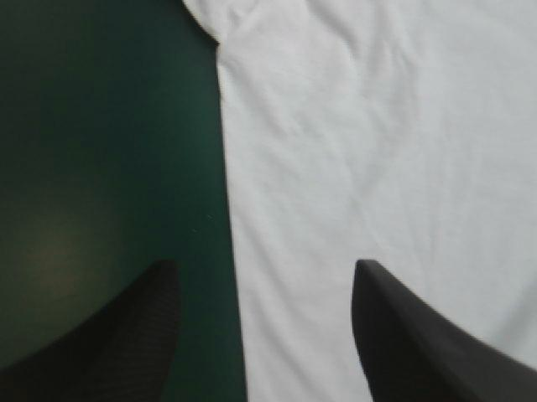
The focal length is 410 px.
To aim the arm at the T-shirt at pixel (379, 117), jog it 7.7 centimeters to the right and 1.2 centimeters up.
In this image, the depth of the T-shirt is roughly 28.1 centimeters.
